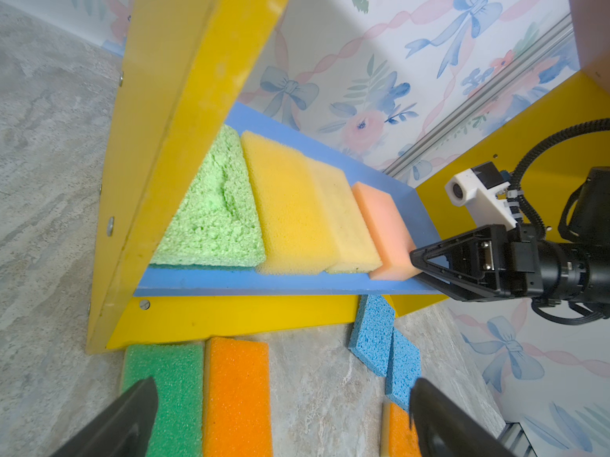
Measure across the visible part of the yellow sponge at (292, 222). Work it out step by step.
True size ~ 11.2 cm
Endpoints: (284, 146), (298, 274)
Size in pixels = sqrt((298 - 284)**2 + (274 - 146)**2) = 129 px
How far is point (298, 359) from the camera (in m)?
0.351
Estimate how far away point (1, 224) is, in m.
0.232
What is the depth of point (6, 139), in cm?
26.7
